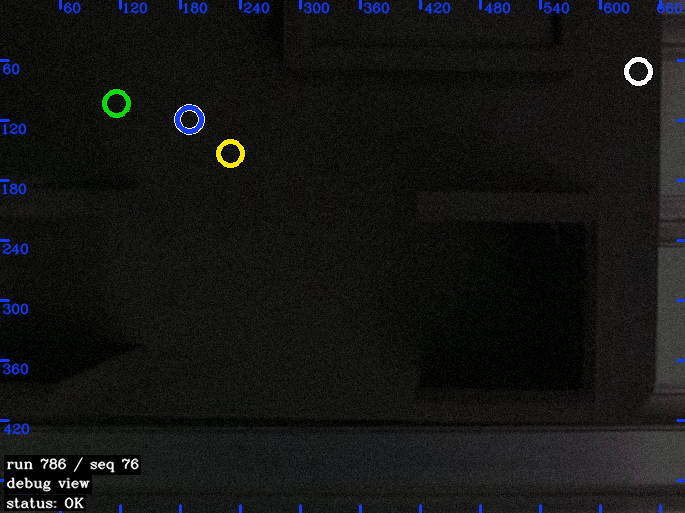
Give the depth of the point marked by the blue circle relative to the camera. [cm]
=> 19.4
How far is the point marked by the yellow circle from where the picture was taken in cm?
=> 19.3
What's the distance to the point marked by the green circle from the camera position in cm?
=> 19.6
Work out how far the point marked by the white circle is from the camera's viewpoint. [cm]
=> 17.9
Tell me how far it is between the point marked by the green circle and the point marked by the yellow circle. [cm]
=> 2.6
